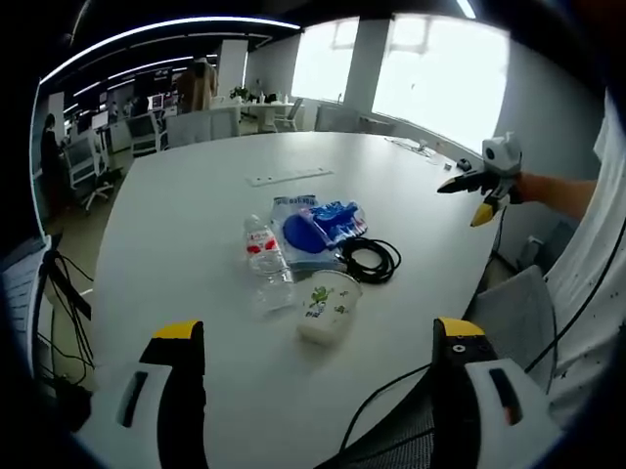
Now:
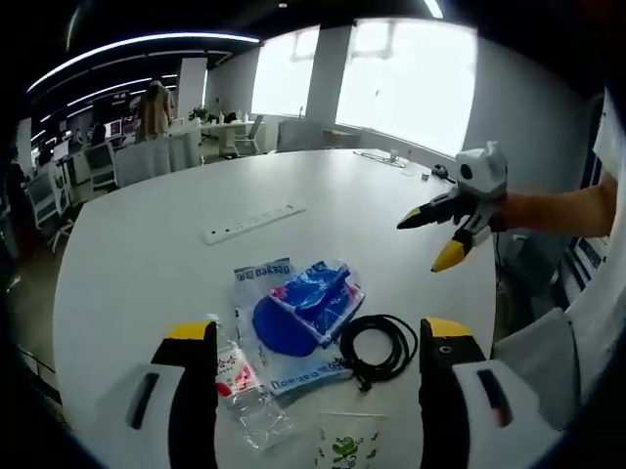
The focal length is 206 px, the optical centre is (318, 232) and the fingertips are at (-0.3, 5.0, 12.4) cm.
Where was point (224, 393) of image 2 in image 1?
[255, 251]
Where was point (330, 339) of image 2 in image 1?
[335, 245]
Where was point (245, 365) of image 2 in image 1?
[274, 240]
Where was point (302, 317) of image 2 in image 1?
[317, 223]
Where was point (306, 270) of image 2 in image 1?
[326, 204]
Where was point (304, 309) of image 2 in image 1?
[320, 219]
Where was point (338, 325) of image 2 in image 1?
[343, 239]
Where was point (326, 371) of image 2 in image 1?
[328, 260]
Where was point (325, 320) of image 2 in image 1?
[333, 233]
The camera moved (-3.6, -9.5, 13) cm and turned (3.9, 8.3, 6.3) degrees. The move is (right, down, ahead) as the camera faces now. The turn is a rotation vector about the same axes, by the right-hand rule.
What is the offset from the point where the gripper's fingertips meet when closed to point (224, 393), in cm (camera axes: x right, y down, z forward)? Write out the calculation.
In image 1: (255, 251)
Lens distortion: too large to triangulate
Depth ≈ 13.5 cm
Right of the camera ≈ -8.9 cm
Down from the camera ≈ 15.3 cm
Offset = (right, down, depth) - fingertips = (-8.9, 15.3, 13.5) - (-0.3, 5.0, 12.4) = (-8.6, 10.3, 1.1) cm
Between the fingers? no
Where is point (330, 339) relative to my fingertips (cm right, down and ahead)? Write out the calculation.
In image 1: (335, 245)
Lens distortion: too large to triangulate
Depth ≈ 24.7 cm
Right of the camera ≈ 1.5 cm
Down from the camera ≈ 14.2 cm
Offset = (right, down, depth) - fingertips = (1.5, 14.2, 24.7) - (-0.3, 5.0, 12.4) = (1.8, 9.2, 12.3) cm
Between the fingers? no
